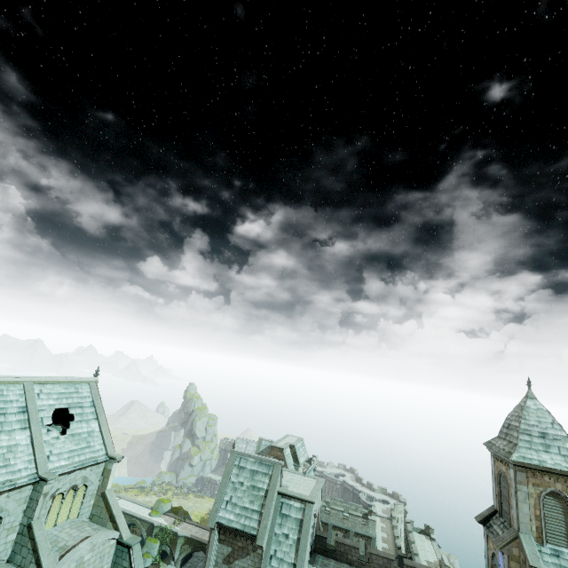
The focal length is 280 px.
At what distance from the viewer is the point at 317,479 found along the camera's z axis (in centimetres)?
3153

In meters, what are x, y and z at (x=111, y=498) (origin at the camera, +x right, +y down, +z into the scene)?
(-14.58, 18.10, 23.98)

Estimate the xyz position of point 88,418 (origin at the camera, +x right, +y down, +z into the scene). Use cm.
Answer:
(-1775, 1220, 2577)

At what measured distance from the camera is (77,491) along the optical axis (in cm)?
2273

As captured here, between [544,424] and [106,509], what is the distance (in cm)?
3684

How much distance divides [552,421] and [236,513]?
1109 inches

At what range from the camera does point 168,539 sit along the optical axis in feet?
162

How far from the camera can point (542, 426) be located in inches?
915

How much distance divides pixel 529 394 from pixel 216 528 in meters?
30.3

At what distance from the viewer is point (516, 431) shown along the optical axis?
23875 millimetres

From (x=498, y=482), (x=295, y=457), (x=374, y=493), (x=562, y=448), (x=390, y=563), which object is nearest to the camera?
(x=562, y=448)

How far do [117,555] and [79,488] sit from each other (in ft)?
19.3

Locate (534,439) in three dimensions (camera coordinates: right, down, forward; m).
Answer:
(20.21, 12.55, 22.89)

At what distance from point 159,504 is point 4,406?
48.4m

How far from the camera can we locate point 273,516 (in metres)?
26.1

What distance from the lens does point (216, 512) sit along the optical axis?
25906 millimetres

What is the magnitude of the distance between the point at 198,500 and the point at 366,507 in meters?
41.4

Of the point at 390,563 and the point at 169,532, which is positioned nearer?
the point at 390,563

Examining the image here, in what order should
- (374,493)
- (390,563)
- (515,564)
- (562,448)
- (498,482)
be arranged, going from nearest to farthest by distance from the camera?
(515,564)
(562,448)
(498,482)
(390,563)
(374,493)

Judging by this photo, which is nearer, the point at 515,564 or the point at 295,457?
the point at 515,564

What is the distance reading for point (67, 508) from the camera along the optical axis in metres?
24.8

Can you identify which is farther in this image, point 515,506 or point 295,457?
point 295,457

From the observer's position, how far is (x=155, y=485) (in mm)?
75250
